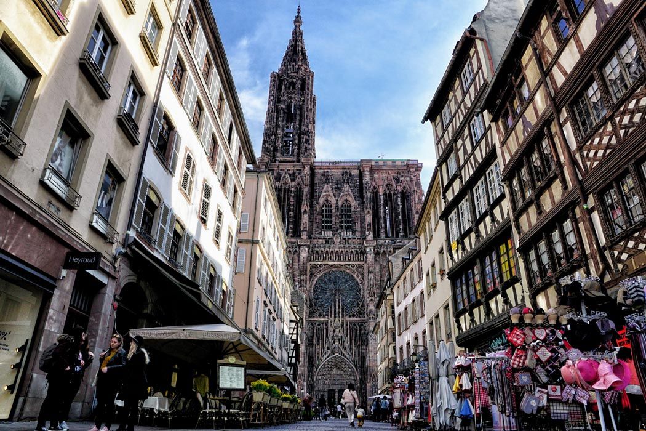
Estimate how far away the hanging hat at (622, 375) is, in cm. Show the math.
Edge pixels: (619, 358), (619, 391)
Real size: about 36.5 cm
Apparent size = 391 - 358 = 33 px
Focal length: about 440 px
Depth = focal length * real size / apparent size = 440 * 36.5 / 33 = 486.7 cm
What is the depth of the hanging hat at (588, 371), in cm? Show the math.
Edge pixels: (589, 358), (589, 384)
Real size: about 30.4 cm
Apparent size = 384 - 358 = 26 px
Depth = focal length * real size / apparent size = 440 * 30.4 / 26 = 514.5 cm
